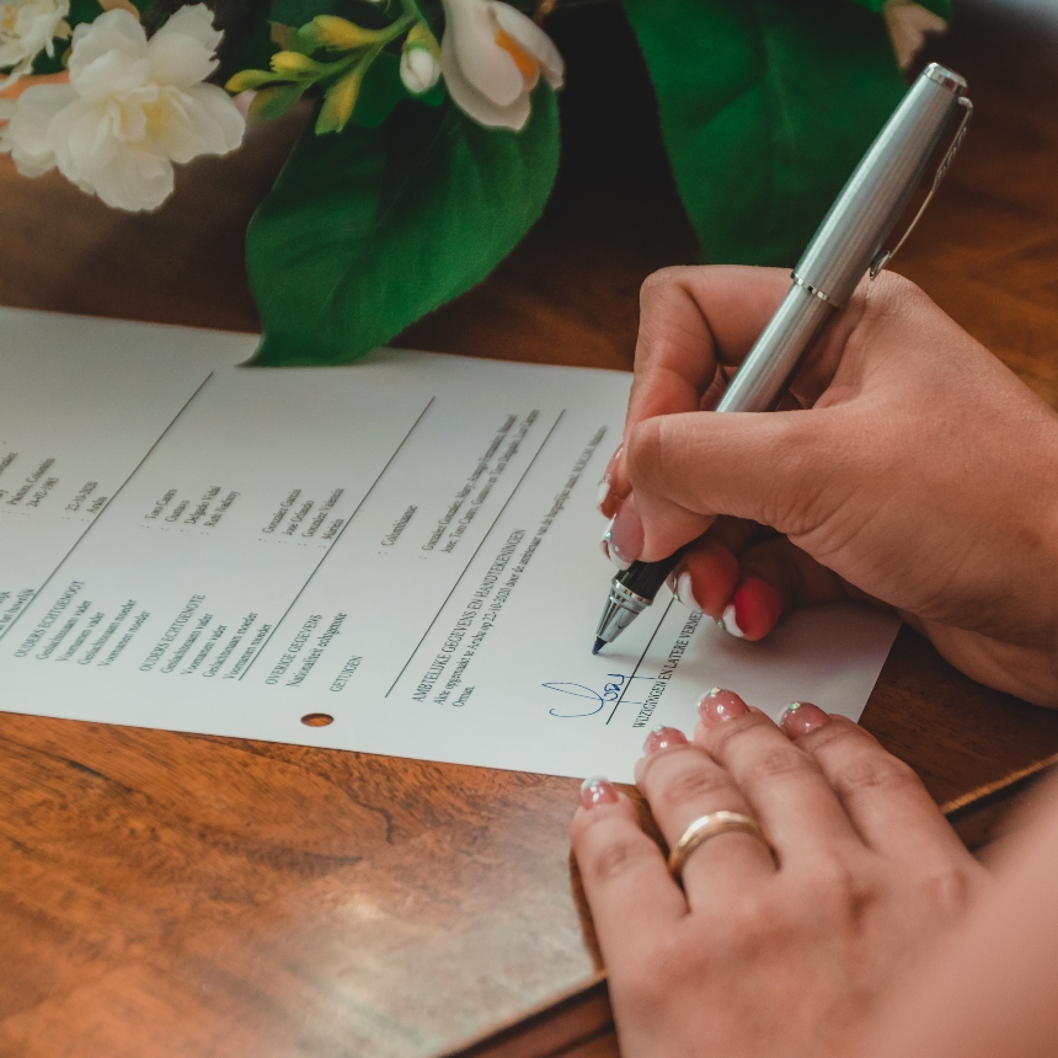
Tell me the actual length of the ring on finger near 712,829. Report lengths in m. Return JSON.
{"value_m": 0.017}
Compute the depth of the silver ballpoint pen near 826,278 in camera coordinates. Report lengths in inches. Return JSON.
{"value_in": 15.3}
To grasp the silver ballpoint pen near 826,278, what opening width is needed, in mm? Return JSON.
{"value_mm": 12}
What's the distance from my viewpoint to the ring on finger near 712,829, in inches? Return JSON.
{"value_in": 13.4}
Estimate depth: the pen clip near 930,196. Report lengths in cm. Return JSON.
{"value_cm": 41.9}
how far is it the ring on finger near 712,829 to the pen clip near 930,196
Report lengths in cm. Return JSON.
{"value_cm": 16.2}
